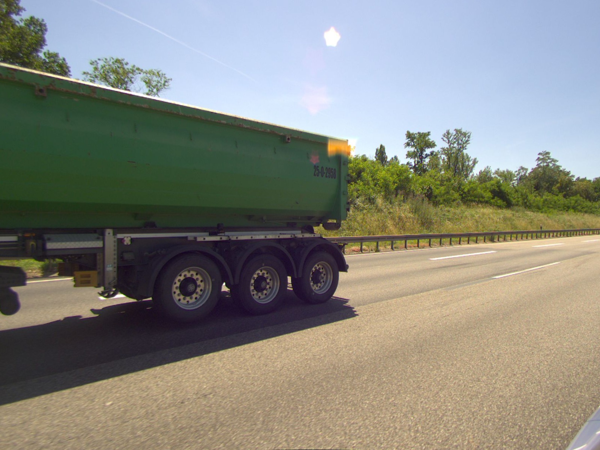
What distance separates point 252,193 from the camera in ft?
20.4

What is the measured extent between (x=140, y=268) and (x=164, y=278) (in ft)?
2.54

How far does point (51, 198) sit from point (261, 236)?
119 inches

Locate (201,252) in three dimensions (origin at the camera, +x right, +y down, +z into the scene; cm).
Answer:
(-151, 41, 582)

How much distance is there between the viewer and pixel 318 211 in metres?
7.45

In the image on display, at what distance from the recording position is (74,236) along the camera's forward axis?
495 cm

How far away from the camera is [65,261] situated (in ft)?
17.3

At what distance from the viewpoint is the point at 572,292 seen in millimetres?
7625

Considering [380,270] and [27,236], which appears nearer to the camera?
[27,236]

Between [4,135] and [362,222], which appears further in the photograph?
[362,222]

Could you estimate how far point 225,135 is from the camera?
5849 mm

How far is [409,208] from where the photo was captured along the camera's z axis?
92.6 ft

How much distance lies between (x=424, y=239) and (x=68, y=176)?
23.3 meters

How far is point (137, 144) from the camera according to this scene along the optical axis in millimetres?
4934

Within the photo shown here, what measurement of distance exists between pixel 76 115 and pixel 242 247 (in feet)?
9.43

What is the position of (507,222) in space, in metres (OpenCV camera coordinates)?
(20.76, -0.22, 36.38)

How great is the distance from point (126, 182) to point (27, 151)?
1.07 meters

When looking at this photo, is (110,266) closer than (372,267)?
Yes

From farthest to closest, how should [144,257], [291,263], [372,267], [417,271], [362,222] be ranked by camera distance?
1. [362,222]
2. [372,267]
3. [417,271]
4. [291,263]
5. [144,257]

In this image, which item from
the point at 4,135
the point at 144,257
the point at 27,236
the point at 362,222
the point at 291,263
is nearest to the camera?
the point at 4,135

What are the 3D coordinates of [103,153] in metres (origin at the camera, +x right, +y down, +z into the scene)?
(-2.44, -0.85, 4.70)

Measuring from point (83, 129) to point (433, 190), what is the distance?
34238 mm

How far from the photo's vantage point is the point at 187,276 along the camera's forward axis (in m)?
5.58
